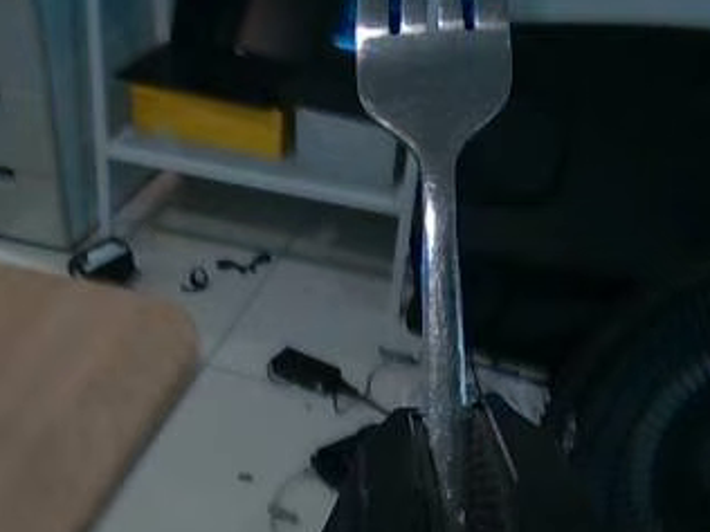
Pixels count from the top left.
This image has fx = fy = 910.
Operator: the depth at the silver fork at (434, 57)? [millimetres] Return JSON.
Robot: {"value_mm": 135}
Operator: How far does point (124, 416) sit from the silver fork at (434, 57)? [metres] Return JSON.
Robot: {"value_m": 0.165}
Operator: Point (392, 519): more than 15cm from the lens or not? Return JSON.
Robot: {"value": false}
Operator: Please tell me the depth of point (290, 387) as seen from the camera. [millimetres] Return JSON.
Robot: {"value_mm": 1309}
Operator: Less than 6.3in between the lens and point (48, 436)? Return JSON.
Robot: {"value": false}
